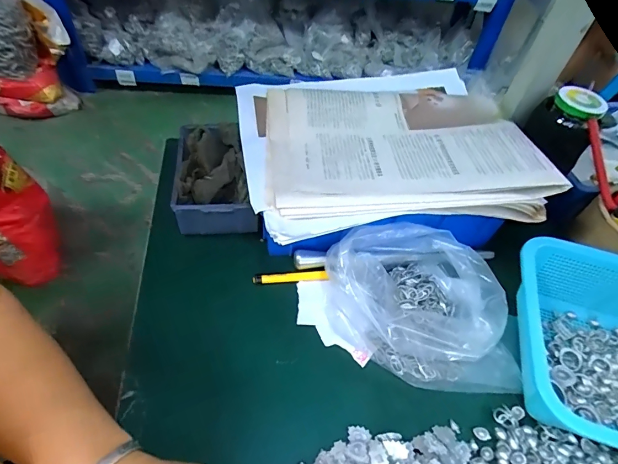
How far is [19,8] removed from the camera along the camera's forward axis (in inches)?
84.20

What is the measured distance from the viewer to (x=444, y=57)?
1.675 m

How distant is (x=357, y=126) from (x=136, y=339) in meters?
0.316

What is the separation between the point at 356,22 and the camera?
168.2 centimetres

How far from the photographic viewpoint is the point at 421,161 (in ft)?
1.276

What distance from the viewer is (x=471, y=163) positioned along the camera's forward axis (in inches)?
15.11

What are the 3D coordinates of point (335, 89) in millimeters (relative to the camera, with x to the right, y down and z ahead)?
(32, -173, 465)

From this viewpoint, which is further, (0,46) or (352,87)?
(0,46)

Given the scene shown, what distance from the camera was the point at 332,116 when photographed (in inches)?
17.07

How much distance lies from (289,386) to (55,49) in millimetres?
2512

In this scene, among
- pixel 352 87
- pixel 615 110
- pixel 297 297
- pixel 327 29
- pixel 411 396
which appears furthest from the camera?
pixel 327 29

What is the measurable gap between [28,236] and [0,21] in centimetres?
170.7

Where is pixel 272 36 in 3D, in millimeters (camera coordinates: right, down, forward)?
(-158, -853, 1657)

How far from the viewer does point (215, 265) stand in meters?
0.422

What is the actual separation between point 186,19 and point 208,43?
136mm

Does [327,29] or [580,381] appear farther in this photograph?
[327,29]

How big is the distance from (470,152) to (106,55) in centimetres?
232.6

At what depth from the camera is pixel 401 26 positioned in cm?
174.5

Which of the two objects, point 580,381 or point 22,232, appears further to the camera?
point 22,232

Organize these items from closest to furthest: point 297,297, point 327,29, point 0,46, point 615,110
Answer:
point 297,297 → point 615,110 → point 327,29 → point 0,46

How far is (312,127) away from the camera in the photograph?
41.9cm

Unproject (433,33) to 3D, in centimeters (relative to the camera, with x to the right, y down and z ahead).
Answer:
(54.0, -86.0, 166.1)

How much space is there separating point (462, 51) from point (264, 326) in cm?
170.0
